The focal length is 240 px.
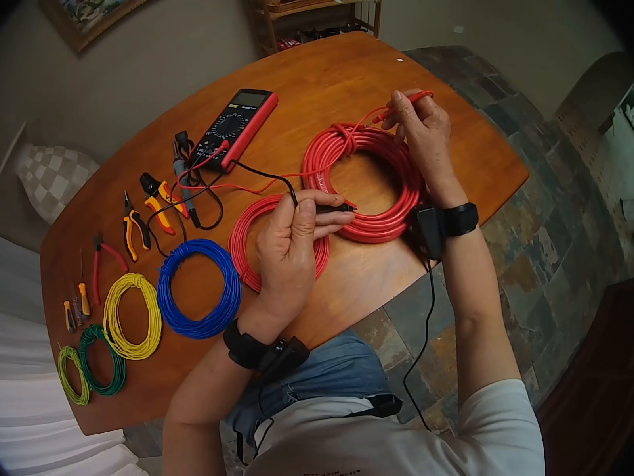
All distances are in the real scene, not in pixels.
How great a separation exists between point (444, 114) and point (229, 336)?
34.8cm

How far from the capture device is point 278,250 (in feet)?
0.692

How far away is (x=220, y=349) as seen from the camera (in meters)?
0.227

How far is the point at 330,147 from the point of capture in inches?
12.99

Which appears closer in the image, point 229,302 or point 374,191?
point 229,302

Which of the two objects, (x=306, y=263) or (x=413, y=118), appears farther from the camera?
(x=413, y=118)

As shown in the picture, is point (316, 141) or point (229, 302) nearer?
point (229, 302)

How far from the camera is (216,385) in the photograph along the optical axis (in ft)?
0.680

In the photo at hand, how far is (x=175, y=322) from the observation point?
28.8 cm

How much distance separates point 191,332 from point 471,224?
0.387m

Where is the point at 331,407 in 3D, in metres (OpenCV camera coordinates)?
(0.028, 0.285, 0.339)

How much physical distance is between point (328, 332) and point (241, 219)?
0.188 metres

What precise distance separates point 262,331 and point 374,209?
220 millimetres

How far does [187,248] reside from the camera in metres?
0.315

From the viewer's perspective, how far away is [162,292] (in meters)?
0.300

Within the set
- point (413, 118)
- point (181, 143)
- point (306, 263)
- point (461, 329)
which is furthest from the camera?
point (181, 143)

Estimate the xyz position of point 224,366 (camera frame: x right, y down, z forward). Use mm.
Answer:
(-96, 134, 216)

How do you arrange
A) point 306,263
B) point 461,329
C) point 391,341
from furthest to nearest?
point 391,341 > point 461,329 > point 306,263

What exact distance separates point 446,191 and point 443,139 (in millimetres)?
63

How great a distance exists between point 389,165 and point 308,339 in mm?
284

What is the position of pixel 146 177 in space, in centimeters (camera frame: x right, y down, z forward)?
(-32.9, -12.2, 37.8)

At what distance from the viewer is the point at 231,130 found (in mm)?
364

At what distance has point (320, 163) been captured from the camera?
1.065 feet
